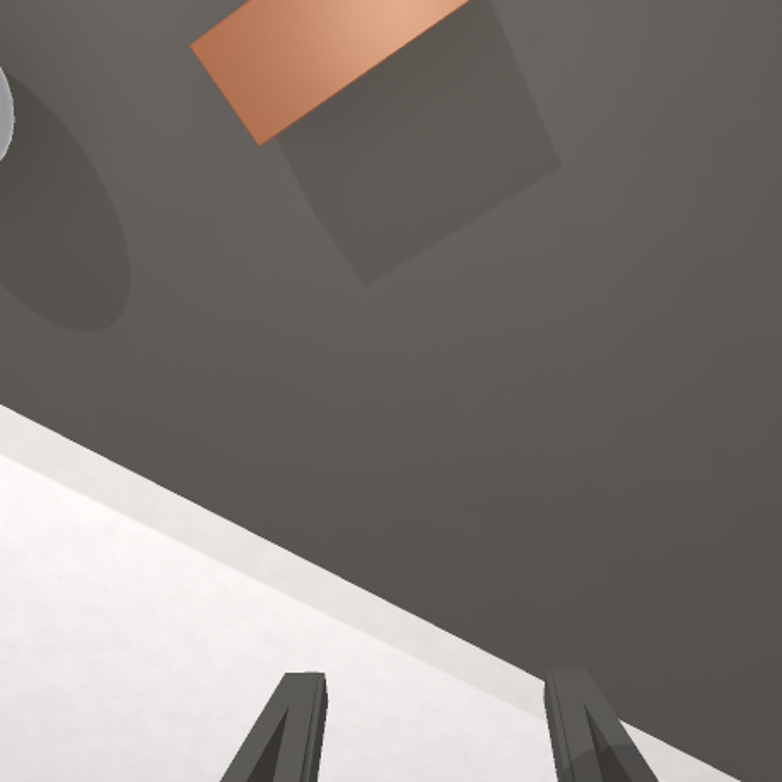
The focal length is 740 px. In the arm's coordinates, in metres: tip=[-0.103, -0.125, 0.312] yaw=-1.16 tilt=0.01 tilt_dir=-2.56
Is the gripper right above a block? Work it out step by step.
Block: at (306, 52)
Spot straight below the gripper: (426, 240)
Error right in the picture ≈ -0.038 m
Error up in the picture ≈ 0.075 m
Picture right, in the arm's axes = (cos(yaw), sin(yaw)) = (cos(-1.16), sin(-1.16)) = (0.399, -0.917)
Picture up, in the arm's axes = (-sin(yaw), cos(yaw)) = (0.917, 0.399)
Move = error right · picture right + error up · picture up = -0.038 · (0.399, -0.917) + 0.075 · (0.917, 0.399) = (0.054, 0.065) m
New position = tip + move = (-0.103, -0.125) + (0.054, 0.065) = (-0.049, -0.060) m
Length of the move = √(0.054² + 0.065²) = 0.085 m
Lined up (within 0.02 m)? 0.085 ≥ 0.02, so no
